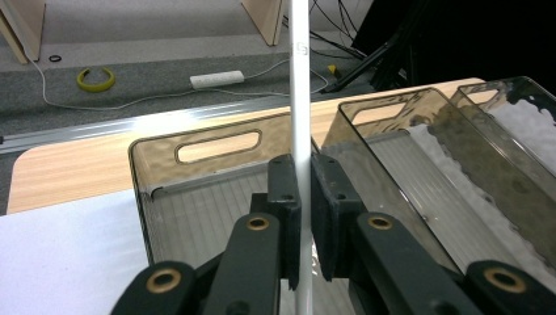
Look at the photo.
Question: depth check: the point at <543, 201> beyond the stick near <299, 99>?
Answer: yes

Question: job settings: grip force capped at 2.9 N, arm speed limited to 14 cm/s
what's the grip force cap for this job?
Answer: the grip force is capped at 2.9 N.

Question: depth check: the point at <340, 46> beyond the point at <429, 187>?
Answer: yes

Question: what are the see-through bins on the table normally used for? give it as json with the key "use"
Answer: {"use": "storing and organizing things"}

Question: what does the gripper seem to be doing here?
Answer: holding a thin white stick

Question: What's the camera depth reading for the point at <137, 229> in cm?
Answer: 26.1 centimetres

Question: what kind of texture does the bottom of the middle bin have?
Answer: ridged parallel lines

